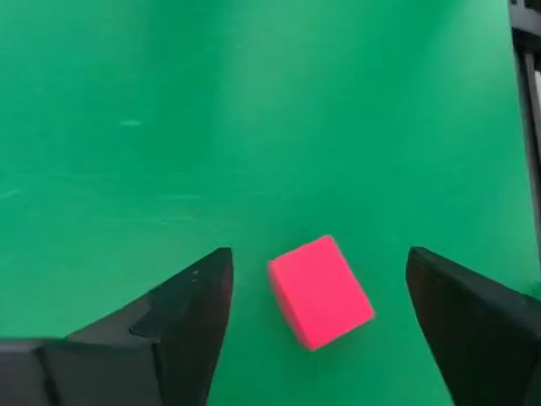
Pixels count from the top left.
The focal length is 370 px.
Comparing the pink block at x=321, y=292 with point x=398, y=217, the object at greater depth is point x=398, y=217.
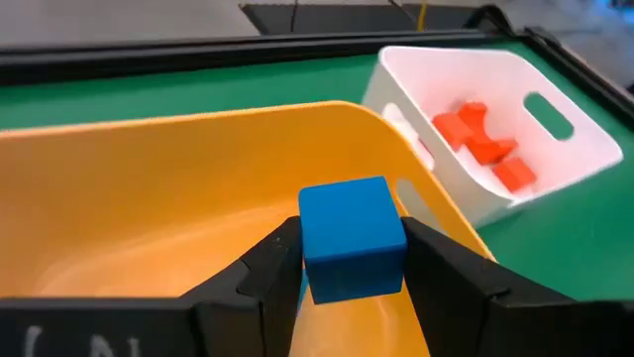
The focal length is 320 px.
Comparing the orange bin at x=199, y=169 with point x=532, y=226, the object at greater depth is point x=532, y=226.
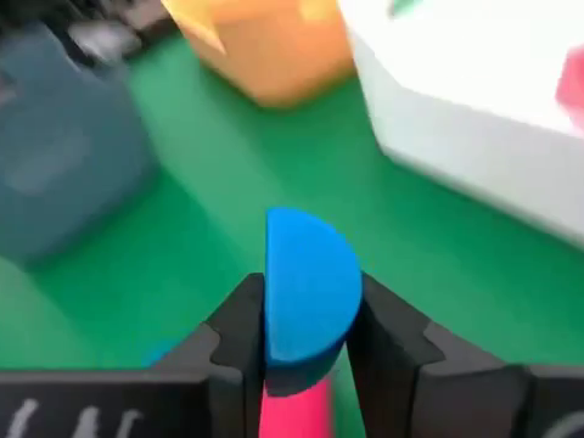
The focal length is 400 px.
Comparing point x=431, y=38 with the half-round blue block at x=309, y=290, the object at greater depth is point x=431, y=38.
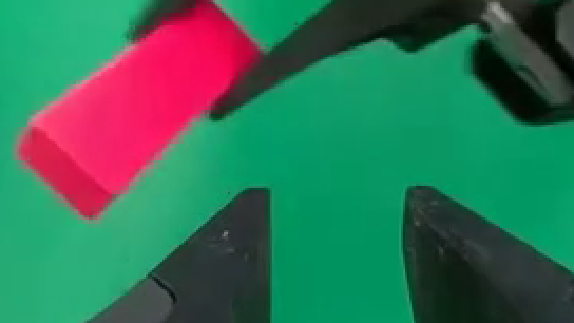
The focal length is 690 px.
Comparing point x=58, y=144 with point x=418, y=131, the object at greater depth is point x=418, y=131.
